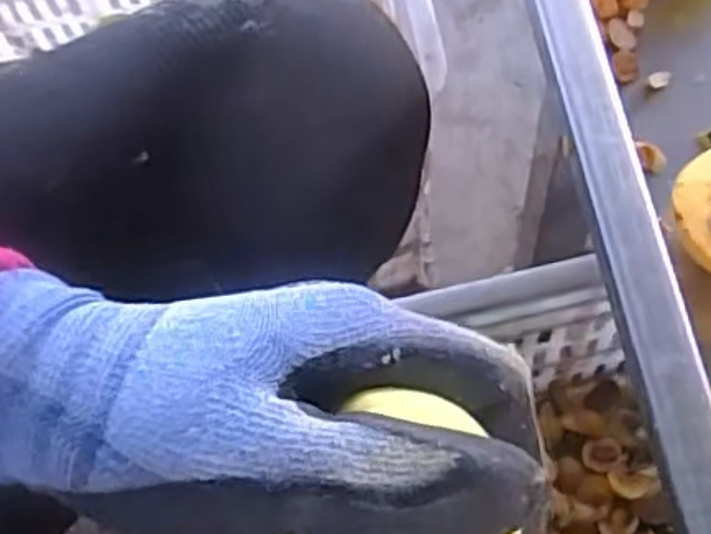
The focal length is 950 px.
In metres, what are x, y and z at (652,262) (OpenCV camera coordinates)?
(0.107, -0.002, 0.333)

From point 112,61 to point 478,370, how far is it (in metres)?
0.218

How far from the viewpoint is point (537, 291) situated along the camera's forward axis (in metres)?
0.523

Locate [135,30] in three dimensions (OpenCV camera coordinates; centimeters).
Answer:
(-8.4, -9.1, 38.7)

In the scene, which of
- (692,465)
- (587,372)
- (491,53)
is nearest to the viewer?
(692,465)

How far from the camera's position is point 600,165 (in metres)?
0.357

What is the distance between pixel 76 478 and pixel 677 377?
7.87 inches

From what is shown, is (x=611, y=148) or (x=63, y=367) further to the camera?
(x=611, y=148)

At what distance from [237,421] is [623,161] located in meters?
0.212

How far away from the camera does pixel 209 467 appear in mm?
196

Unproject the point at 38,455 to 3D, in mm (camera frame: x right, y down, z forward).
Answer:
(-70, 42, 215)

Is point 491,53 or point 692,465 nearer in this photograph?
point 692,465

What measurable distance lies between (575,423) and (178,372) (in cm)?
52.0

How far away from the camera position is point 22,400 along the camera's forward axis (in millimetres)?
216

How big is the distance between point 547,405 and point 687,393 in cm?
38.7

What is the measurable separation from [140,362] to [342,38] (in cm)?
19.8

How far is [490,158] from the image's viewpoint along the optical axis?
884mm

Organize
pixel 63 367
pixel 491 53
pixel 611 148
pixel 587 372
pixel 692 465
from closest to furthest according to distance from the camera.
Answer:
pixel 63 367
pixel 692 465
pixel 611 148
pixel 587 372
pixel 491 53

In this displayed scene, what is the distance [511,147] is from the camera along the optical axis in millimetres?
890

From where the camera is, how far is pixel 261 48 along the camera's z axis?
1.208 ft

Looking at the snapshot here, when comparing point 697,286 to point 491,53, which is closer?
point 697,286

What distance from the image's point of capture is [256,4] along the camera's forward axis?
0.375 meters

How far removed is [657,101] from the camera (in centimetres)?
42.7
